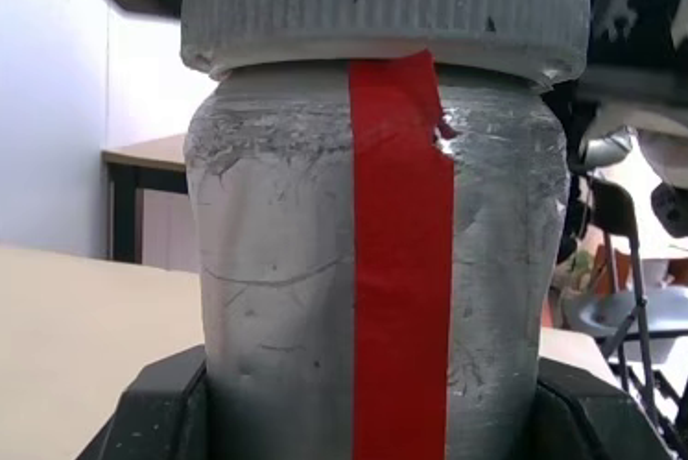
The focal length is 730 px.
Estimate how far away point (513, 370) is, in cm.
7.7
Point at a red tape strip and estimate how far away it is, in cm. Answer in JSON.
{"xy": [403, 174], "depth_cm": 6.8}
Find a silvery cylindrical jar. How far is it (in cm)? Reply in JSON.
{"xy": [279, 23], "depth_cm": 6.9}
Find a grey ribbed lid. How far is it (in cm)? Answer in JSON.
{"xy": [500, 13], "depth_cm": 6.8}
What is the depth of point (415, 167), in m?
0.068
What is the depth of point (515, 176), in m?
0.072
